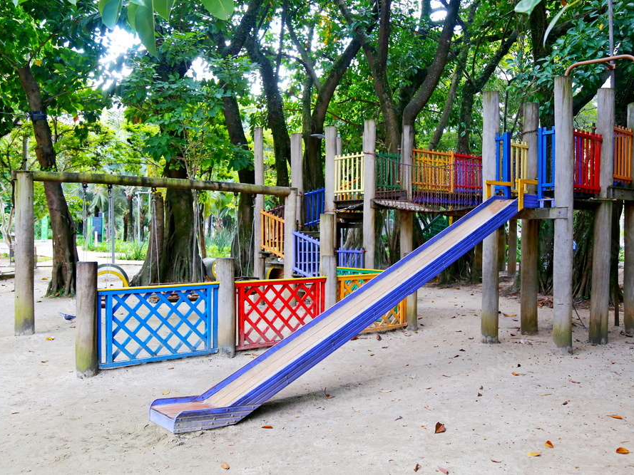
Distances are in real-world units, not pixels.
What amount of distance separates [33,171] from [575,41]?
30.3ft

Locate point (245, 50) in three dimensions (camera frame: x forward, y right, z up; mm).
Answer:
(17925, -2245, 5909)

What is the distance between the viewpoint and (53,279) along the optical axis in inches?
564

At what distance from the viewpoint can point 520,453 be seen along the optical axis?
4.55m

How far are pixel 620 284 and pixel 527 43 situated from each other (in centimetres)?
778

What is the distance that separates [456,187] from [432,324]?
3.22 meters

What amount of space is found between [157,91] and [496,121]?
8.08 metres

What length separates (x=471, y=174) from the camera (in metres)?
12.7

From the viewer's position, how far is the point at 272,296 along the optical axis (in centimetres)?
1482

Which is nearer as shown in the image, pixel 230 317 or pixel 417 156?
pixel 230 317

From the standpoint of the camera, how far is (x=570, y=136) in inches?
324

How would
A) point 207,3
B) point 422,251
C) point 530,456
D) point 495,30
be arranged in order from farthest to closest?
point 495,30 → point 422,251 → point 530,456 → point 207,3

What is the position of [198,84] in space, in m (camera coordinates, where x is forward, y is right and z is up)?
(12.62, -2.62, 3.40)

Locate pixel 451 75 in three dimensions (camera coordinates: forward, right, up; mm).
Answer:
(20836, 4963, 5986)

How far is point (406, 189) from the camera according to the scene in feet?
39.2

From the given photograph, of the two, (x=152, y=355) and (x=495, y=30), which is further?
(x=495, y=30)

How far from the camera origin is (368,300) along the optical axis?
6.78 metres

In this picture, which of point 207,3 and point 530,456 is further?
point 530,456

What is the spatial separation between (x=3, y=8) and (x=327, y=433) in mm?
12897

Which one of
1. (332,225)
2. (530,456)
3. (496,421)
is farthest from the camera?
(332,225)

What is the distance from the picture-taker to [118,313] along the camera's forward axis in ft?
39.6

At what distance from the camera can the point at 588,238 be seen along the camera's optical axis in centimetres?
1286

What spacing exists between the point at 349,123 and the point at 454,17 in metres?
7.29
